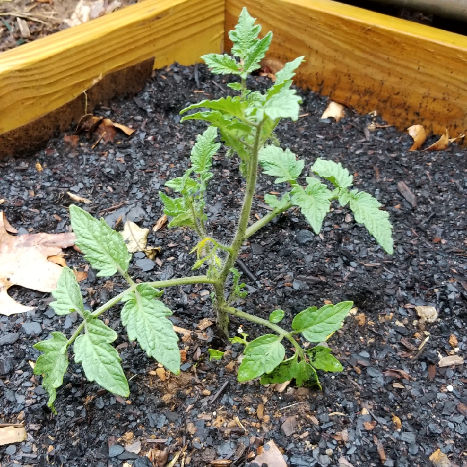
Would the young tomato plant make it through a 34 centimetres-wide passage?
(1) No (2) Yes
2
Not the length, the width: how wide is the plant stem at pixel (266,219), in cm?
0.5 centimetres
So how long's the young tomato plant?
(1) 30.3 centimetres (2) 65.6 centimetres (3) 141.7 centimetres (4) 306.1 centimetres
1
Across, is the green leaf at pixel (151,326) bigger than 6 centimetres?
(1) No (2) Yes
1
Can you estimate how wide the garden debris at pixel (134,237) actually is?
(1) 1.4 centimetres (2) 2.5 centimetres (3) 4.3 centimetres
2
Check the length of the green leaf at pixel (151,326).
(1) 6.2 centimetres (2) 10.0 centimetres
1
